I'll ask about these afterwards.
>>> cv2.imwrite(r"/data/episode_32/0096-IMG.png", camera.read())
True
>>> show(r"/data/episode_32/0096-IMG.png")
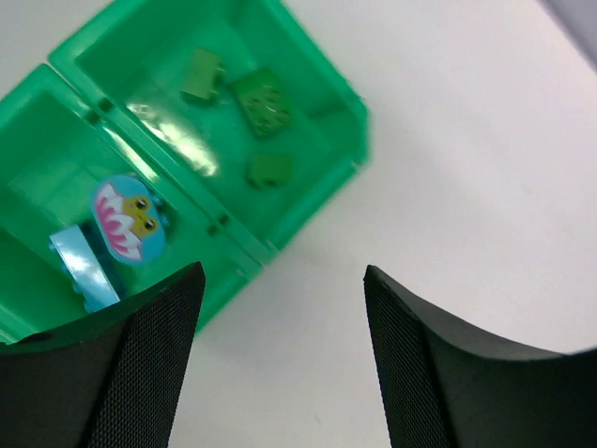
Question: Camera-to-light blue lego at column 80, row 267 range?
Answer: 10.0in

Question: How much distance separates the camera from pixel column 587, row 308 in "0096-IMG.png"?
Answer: 18.4in

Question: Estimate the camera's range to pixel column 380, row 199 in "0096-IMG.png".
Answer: 14.1in

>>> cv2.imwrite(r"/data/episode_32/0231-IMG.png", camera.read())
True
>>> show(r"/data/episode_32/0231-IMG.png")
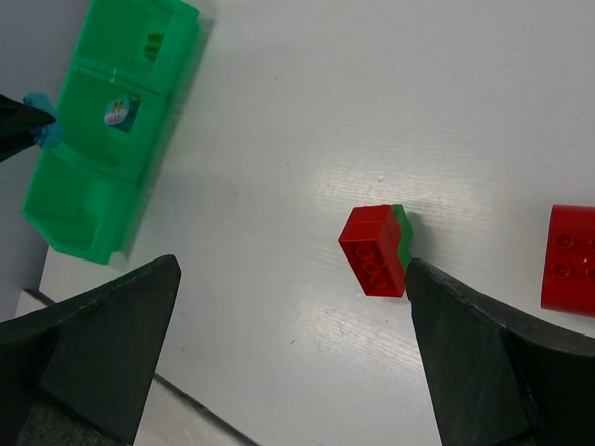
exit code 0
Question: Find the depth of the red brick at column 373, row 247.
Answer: 11.2in

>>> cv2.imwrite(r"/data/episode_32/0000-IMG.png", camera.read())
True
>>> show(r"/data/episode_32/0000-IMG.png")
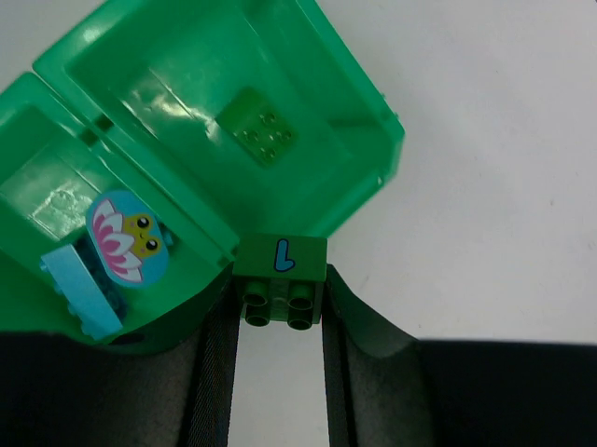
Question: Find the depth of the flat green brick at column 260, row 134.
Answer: 9.5in

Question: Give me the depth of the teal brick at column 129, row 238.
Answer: 8.7in

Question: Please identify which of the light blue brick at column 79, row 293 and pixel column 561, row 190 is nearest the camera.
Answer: the light blue brick at column 79, row 293

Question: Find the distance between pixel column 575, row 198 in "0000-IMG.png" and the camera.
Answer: 14.2in

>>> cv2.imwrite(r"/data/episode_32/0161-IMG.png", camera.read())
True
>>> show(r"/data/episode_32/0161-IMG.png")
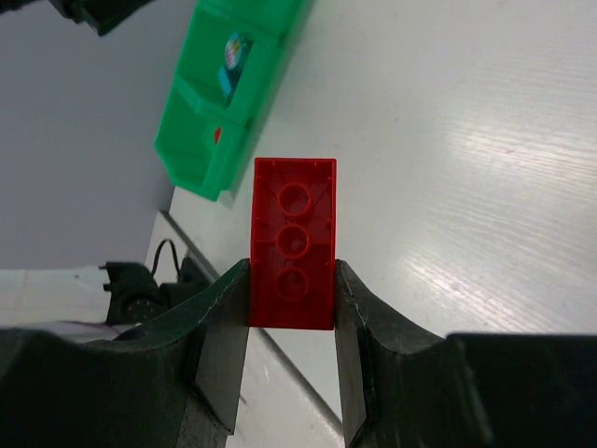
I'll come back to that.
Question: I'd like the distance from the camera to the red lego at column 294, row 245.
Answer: 5.5in

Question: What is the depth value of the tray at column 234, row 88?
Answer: 20.4in

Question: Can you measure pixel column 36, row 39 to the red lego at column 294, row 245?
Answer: 27.1in

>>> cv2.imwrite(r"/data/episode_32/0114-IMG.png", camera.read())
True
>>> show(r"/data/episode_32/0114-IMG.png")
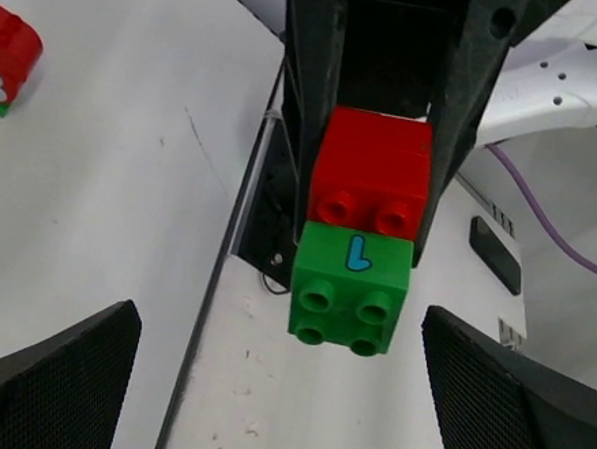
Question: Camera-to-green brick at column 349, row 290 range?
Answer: 5.6in

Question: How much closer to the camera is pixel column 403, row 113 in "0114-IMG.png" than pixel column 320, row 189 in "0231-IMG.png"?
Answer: 6.6in

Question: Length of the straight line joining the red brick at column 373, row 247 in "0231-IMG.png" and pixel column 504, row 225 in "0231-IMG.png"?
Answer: 4.0in

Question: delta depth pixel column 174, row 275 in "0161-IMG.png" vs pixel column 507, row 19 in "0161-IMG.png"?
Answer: 16.9in

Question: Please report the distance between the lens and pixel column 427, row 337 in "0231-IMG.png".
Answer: 4.8in

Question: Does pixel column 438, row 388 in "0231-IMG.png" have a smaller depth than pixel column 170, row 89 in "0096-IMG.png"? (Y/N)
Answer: Y

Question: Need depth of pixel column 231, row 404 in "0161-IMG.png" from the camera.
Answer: 4.1in

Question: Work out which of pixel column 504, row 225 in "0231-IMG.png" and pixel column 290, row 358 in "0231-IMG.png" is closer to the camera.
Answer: pixel column 504, row 225 in "0231-IMG.png"

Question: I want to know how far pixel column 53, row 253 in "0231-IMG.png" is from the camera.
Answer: 27.6in

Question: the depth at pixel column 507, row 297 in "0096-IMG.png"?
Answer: 16.7in

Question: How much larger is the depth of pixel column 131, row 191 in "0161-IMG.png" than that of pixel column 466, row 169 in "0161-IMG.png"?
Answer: 18.6in

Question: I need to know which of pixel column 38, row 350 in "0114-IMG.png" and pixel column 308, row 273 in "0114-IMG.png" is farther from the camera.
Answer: pixel column 308, row 273 in "0114-IMG.png"

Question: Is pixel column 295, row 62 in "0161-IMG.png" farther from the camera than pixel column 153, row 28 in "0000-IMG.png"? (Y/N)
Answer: Y

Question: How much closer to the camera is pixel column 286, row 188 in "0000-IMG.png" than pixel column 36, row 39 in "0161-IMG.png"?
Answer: 12.2in

